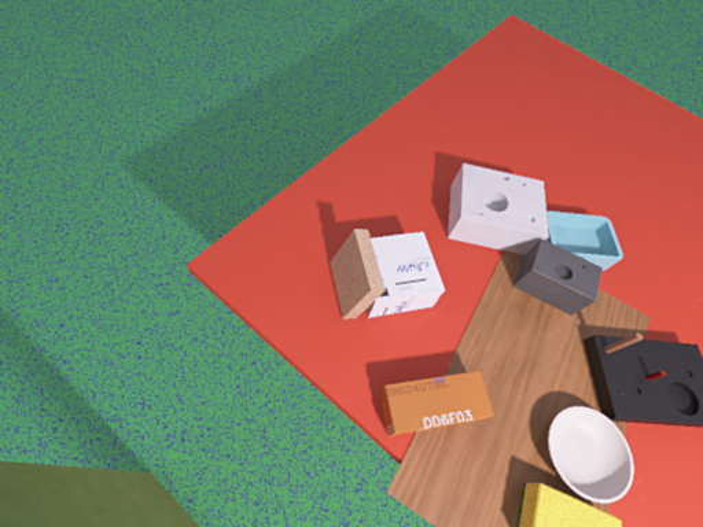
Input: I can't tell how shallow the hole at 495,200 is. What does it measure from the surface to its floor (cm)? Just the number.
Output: 2.7
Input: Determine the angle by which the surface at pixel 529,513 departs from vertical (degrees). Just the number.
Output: 1
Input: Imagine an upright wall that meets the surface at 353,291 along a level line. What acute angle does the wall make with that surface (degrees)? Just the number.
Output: 17
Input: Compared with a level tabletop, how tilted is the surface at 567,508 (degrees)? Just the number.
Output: 0
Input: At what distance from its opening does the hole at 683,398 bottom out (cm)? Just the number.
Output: 1.1
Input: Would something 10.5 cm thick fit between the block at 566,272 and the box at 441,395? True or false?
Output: true
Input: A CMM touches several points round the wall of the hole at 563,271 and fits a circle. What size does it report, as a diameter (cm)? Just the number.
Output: 2.8
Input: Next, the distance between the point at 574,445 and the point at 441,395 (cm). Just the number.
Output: 20.2
